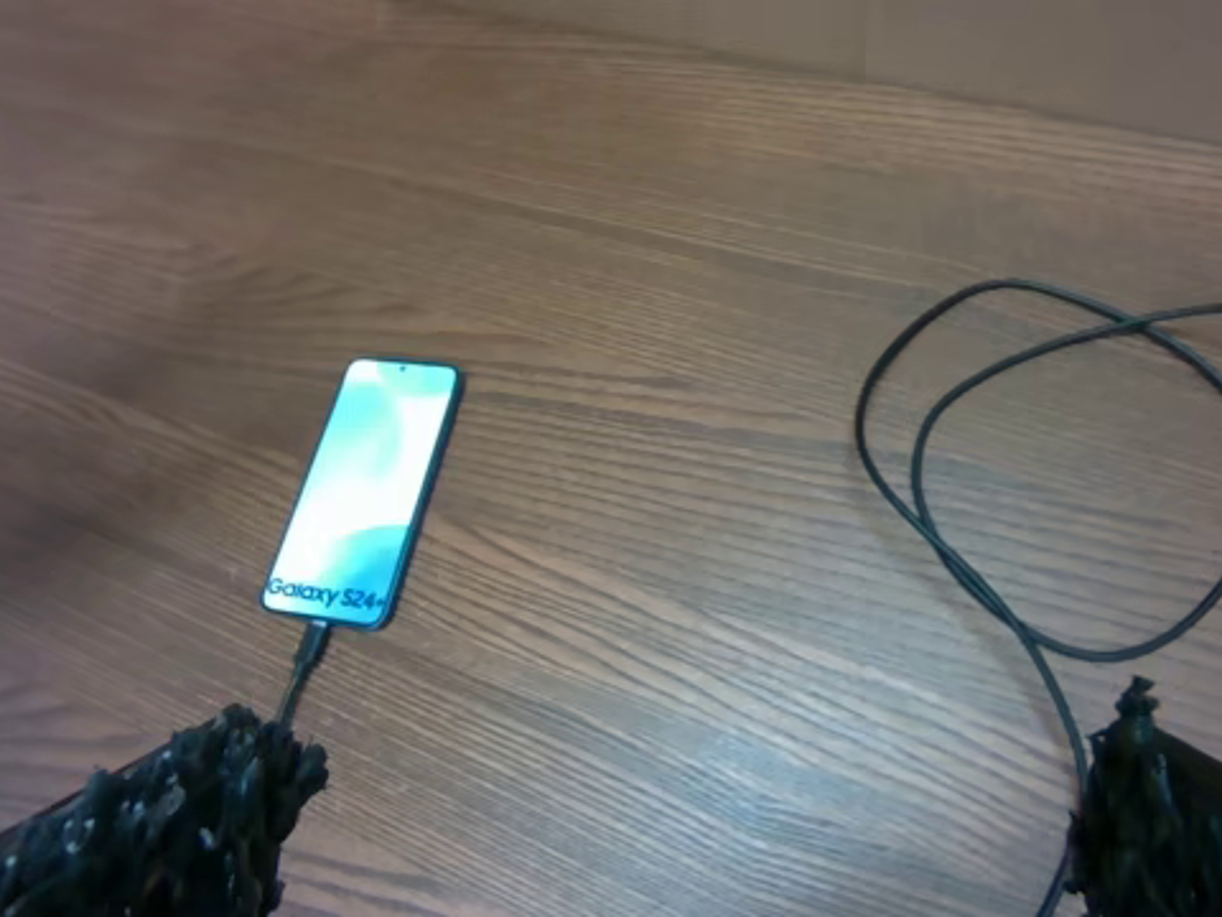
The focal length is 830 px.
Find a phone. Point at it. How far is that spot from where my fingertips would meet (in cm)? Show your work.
Where the fingertips would meet: pixel (693, 758), depth ≈ 9.5 cm
Phone: pixel (378, 457), depth ≈ 47.3 cm
Forward = object depth − fingertip depth = 47.3 − 9.5 = 37.8 cm
Right of the fingertips ≈ -18.2 cm
Down from the fingertips ≈ -3.3 cm
Total distance = √(forward² + right² + down²) = √(37.8² + (-18.2)² + (-3.3)²) = 42.1 cm
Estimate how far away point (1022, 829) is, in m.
0.366
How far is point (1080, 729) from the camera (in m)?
0.380
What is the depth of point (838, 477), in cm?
44.5
